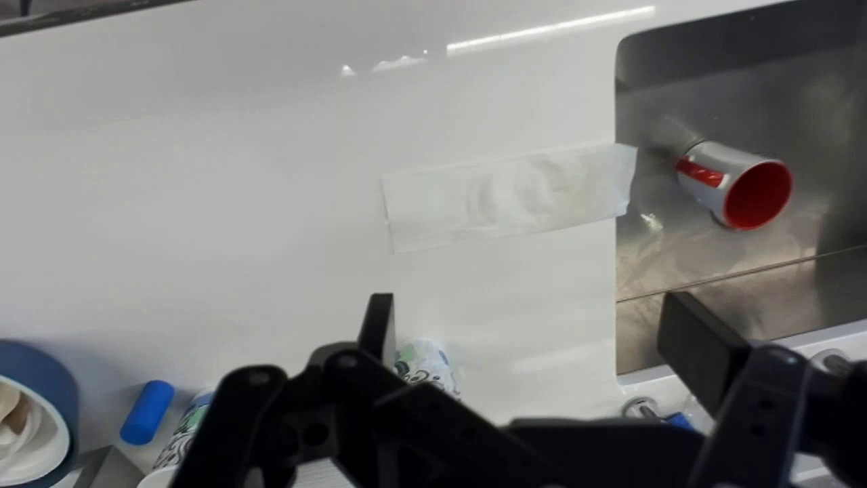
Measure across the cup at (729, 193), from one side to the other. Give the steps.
Physical size ~ 9.3 cm
Edges: (721, 222), (741, 151)
Size in the image = sqrt((741 - 721)**2 + (222 - 151)**2) = 74 px
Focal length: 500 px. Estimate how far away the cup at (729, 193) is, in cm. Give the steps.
Distance from the camera = focal length * physical size / size in the image = 500 * 9.3 / 74 = 62.8 cm
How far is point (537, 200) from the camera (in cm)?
47.5
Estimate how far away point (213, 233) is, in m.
0.453
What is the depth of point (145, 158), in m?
0.414
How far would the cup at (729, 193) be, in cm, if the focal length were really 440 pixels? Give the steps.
Distance from the camera = focal length * physical size / size in the image = 440 * 9.3 / 74 = 55.3 cm
